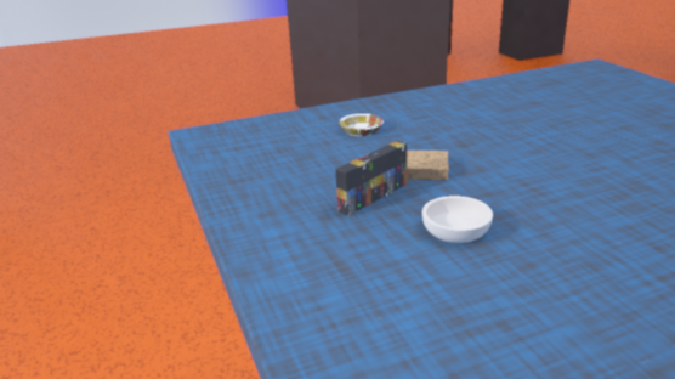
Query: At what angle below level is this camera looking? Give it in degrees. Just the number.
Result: 27
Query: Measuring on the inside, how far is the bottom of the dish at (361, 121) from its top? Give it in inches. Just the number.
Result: 0.4
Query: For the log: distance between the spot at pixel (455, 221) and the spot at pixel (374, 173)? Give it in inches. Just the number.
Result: 3.6
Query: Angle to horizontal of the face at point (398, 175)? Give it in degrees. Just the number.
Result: 90
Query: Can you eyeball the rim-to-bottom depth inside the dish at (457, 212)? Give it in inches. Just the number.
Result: 0.5
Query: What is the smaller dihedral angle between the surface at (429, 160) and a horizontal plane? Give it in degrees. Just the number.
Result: 0
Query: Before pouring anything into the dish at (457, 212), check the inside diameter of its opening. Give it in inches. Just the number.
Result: 2.1
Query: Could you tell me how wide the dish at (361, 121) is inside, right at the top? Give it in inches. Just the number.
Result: 1.8
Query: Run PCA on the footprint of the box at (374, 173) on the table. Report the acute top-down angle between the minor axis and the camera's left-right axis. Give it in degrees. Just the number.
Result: 47
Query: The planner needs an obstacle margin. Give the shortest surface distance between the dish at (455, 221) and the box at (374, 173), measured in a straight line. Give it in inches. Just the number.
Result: 2.4
